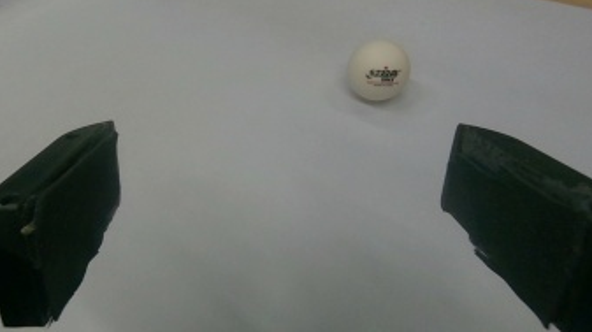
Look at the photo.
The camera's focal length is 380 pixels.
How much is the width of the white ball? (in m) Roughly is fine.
0.04 meters.
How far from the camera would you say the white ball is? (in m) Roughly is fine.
0.24 meters.
